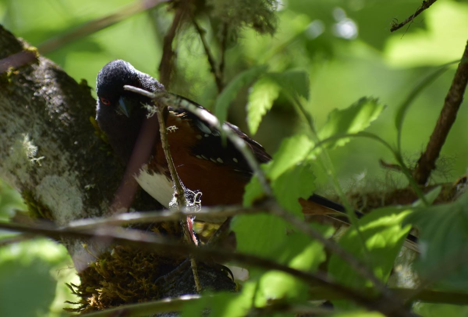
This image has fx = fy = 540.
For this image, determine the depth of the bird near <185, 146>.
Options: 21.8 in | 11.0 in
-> 11.0 in
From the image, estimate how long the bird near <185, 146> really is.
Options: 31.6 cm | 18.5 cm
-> 18.5 cm
